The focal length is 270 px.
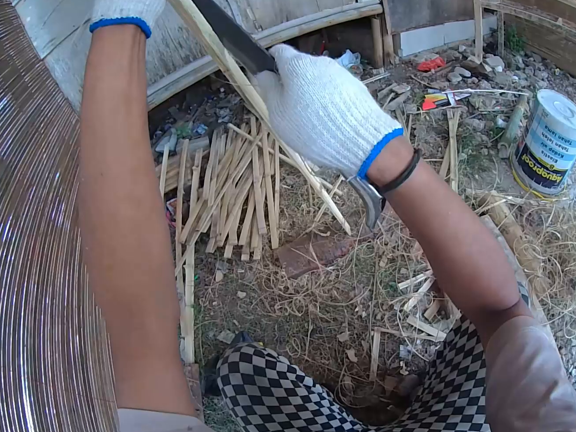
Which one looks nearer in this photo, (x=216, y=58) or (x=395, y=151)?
(x=395, y=151)

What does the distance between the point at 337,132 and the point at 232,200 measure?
3.142 ft

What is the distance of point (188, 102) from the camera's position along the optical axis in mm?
2243

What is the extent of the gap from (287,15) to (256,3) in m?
0.20

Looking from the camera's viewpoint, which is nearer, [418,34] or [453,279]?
[453,279]

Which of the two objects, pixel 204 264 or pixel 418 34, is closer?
pixel 204 264

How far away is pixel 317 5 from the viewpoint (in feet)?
3.87

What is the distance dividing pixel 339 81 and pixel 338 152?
0.06 metres

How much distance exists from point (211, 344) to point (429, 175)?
33.79 inches

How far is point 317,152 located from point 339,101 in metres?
0.04

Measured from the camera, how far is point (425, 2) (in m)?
1.35

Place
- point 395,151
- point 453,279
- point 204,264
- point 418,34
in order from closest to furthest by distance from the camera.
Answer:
1. point 395,151
2. point 453,279
3. point 204,264
4. point 418,34

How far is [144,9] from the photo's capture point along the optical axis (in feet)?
0.45

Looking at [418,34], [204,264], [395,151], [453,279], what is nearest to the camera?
[395,151]

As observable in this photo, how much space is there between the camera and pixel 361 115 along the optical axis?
0.587 feet

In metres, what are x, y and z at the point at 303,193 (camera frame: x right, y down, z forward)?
(0.063, -0.091, 1.073)

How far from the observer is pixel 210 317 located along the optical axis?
33.66 inches

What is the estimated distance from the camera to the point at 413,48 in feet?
5.35

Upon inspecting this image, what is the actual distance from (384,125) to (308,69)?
0.240ft

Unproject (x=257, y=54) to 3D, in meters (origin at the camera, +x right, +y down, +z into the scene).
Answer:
(-0.030, -0.154, 0.226)

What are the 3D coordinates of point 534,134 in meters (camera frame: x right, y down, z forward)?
(0.980, -0.327, 0.702)

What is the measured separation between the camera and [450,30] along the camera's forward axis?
5.399ft

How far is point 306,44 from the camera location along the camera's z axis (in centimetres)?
215.5
